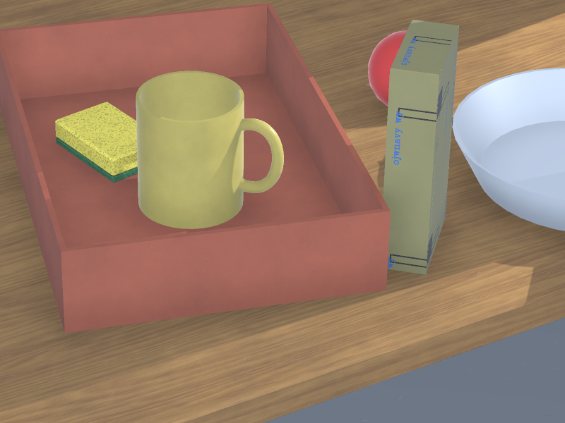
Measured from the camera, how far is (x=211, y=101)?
1693 mm

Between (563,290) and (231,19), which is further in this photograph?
(231,19)

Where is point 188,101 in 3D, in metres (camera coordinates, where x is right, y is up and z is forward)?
(-0.080, 0.094, 1.696)

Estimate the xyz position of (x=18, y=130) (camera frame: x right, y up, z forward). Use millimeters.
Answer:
(-226, 70, 1703)

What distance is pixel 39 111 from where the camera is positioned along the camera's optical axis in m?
1.829

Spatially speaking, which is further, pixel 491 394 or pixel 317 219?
pixel 491 394

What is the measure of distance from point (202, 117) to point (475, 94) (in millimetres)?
257

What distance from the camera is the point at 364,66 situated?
1922mm

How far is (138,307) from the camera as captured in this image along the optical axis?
5.061 ft

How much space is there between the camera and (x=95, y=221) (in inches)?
65.73

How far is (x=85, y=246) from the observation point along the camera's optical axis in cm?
150.5

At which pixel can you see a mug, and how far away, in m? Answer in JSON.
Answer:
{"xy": [195, 153], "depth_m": 1.624}

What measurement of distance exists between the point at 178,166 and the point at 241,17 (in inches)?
10.90

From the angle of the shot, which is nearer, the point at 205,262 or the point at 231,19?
the point at 205,262

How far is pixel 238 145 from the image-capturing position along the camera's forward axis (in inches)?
64.95

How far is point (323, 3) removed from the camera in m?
2.039

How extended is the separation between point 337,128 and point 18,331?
0.325 metres

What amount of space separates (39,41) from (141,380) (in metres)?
0.453
